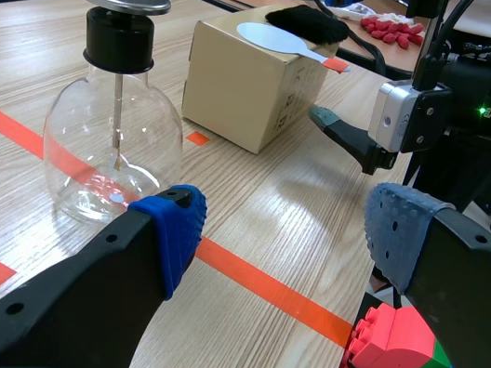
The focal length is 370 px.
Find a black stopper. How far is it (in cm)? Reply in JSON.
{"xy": [118, 36], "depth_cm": 20.0}
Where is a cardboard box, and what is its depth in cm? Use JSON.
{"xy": [246, 90], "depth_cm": 34.7}
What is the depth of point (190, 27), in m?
0.61
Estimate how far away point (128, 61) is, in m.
0.21
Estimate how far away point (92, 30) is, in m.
0.20
